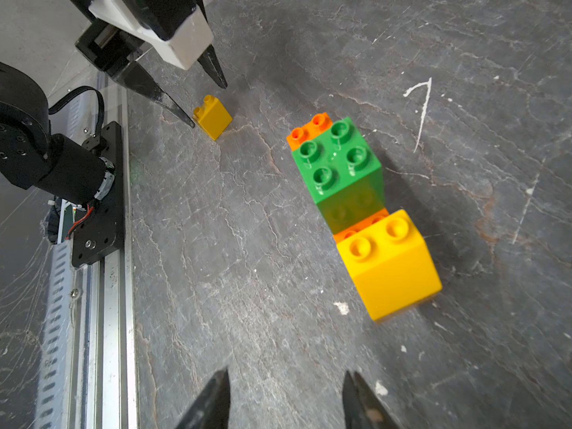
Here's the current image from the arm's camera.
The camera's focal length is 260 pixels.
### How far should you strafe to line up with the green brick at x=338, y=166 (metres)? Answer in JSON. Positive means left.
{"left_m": -0.021}

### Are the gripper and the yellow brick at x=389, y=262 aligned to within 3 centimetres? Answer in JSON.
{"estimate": false}

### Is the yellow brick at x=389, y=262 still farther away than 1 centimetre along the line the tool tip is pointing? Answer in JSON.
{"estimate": true}

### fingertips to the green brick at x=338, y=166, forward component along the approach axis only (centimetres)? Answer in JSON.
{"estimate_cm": 5.5}

